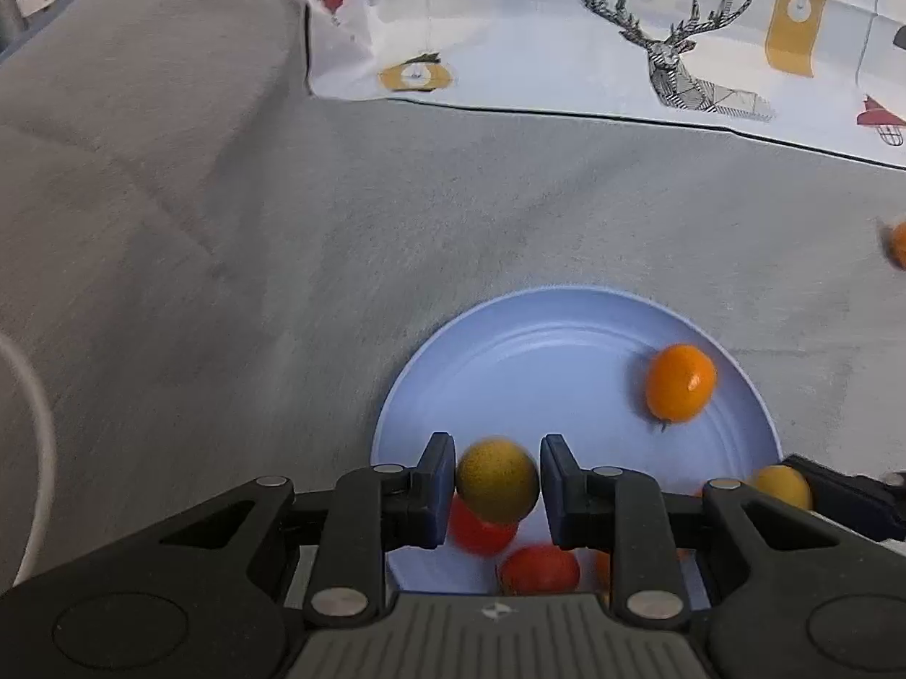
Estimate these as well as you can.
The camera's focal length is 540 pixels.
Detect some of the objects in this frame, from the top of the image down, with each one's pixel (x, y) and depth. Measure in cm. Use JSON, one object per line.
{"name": "blue plate", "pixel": [523, 367], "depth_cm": 27.0}
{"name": "orange cherry tomato", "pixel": [681, 379], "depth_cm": 25.1}
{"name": "red cherry tomato", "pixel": [478, 537], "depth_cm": 20.9}
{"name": "red cherry tomato", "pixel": [544, 568], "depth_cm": 20.0}

